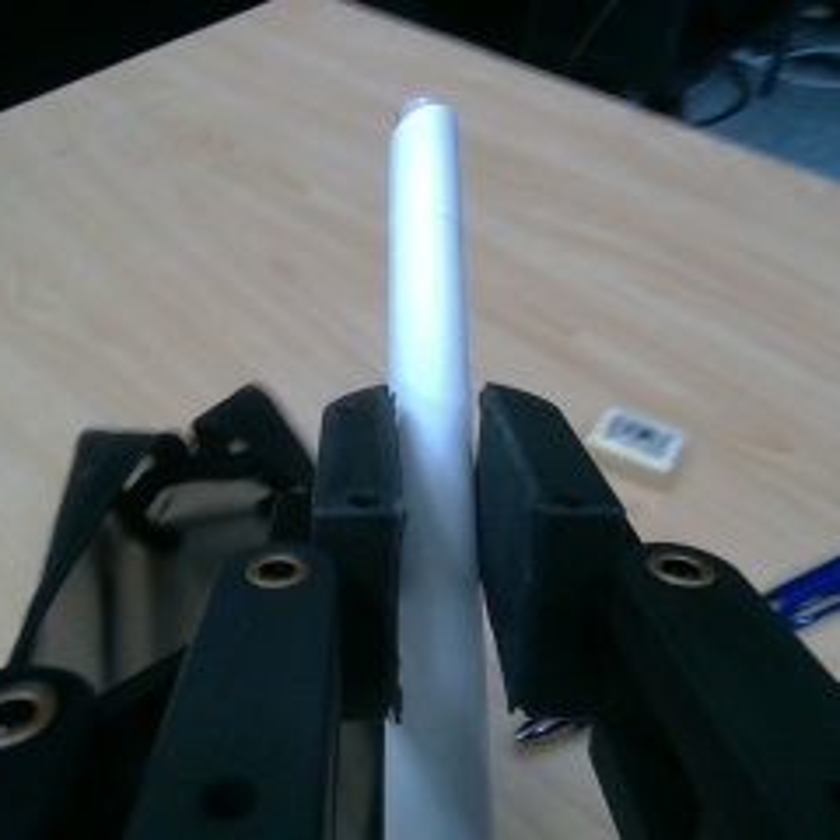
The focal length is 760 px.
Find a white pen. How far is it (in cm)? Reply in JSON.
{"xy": [435, 351], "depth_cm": 11.1}
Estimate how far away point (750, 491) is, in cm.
28.1
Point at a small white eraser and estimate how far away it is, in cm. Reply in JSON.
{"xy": [638, 439], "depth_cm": 28.4}
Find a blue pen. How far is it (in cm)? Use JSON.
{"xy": [834, 582], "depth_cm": 24.4}
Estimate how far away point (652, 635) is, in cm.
6.4
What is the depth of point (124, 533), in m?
0.265
